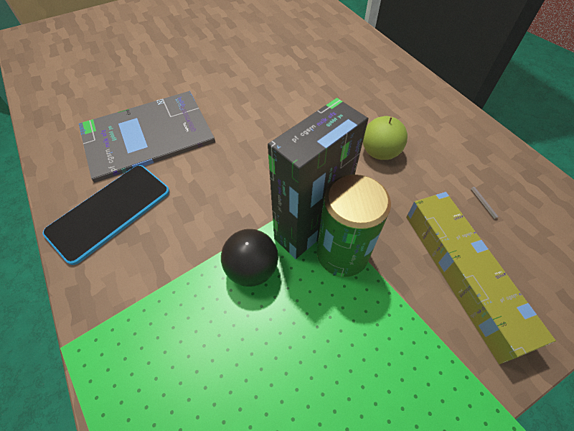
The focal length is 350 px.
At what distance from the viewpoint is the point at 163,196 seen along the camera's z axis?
0.493 metres

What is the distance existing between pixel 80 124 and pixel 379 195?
497 mm

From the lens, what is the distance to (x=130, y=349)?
0.386 meters

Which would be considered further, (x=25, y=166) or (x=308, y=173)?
(x=25, y=166)

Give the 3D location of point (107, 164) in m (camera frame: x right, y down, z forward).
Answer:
(-0.266, -0.076, 0.522)

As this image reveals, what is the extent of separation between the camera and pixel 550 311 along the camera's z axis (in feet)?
1.338

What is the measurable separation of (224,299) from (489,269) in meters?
0.305

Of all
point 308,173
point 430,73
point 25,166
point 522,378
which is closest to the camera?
point 308,173

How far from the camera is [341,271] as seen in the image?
1.361ft

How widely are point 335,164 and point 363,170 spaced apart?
191 mm

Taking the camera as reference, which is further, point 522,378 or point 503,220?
point 503,220

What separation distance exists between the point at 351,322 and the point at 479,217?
0.237 m

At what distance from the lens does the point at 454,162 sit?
0.533 m

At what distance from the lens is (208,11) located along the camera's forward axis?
78.0 centimetres

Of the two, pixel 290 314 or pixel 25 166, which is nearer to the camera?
pixel 290 314

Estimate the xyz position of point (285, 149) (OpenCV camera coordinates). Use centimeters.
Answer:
(-0.2, -5.9, 31.1)

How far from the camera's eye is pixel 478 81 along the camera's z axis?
4.607 feet

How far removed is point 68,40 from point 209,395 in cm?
74.5

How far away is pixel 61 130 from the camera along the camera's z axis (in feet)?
1.886

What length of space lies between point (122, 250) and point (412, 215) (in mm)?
380

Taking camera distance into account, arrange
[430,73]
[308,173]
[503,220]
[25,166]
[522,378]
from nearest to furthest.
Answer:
[308,173]
[522,378]
[503,220]
[25,166]
[430,73]

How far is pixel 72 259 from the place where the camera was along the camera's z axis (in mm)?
437

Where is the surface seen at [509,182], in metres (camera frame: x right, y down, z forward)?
(0.325, -0.049, 0.513)
